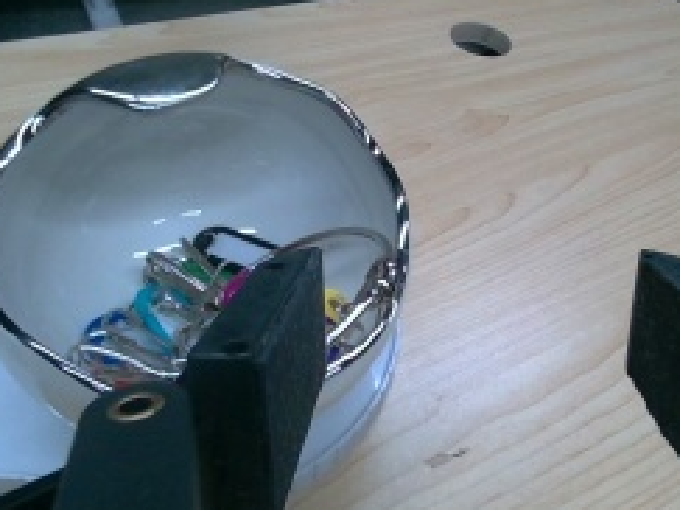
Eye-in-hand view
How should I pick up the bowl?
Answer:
Grip it gently by the rim and keep it level so the items inside don't spill.
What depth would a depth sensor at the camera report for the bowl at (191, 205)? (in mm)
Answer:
around 261 mm
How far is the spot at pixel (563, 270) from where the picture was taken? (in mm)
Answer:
around 312 mm
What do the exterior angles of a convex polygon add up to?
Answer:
Taking one at each vertex, they always add up to 360 degrees.
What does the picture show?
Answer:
Black gripper jaws are around the side of a white, silver-rimmed bowl holding small colourful and metallic items, on a light wooden table.
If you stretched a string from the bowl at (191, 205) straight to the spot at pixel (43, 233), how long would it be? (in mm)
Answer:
around 58 mm
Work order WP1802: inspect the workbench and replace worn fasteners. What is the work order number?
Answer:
WP1802
